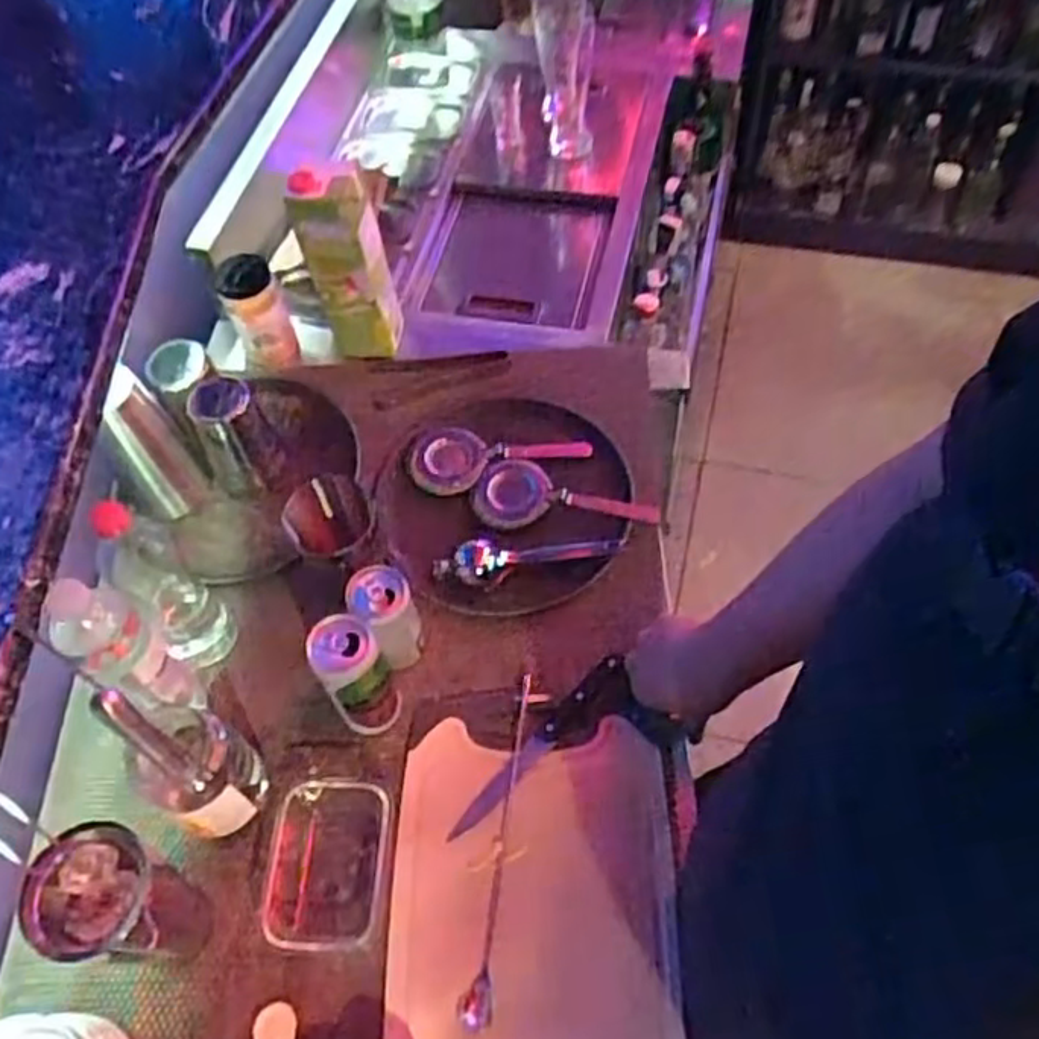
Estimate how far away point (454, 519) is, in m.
0.987
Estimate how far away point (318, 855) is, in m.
0.771
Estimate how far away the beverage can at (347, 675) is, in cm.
81.8
